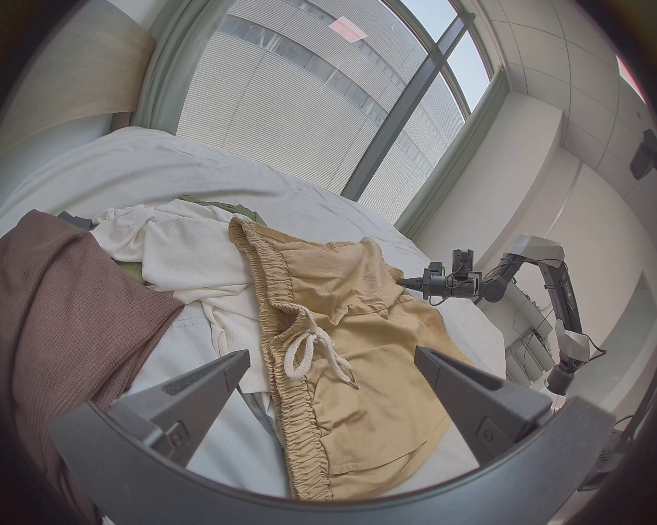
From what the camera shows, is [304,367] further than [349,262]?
No

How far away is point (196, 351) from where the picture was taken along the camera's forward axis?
0.113 m

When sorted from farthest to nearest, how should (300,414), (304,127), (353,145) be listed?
(353,145) → (304,127) → (300,414)

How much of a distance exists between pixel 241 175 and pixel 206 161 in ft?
0.489

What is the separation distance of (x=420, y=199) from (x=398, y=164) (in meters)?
0.447

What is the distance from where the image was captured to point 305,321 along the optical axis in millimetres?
157

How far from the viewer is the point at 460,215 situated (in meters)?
1.691

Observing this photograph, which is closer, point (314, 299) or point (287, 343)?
point (287, 343)

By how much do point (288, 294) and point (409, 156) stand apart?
1810 millimetres

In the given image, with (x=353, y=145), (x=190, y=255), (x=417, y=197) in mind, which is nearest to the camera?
(x=190, y=255)

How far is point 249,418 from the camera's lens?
0.338 ft

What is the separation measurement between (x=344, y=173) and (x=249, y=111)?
0.860 metres

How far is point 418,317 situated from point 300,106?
131.0 centimetres

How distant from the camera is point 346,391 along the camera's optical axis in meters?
0.166

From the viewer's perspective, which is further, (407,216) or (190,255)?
(407,216)

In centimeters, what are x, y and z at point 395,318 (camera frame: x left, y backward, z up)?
(-13.0, -32.5, -10.8)

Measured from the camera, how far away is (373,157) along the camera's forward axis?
128.4 cm

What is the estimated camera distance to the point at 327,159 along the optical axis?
1.247m

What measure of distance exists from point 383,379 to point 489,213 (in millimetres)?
2186

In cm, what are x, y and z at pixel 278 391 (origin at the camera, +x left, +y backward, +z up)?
(4.1, -12.0, -10.4)

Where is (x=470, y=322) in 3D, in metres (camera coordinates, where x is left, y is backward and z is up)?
(-0.566, -0.569, -0.238)

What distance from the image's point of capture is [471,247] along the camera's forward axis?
5.182 feet

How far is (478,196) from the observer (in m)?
1.532
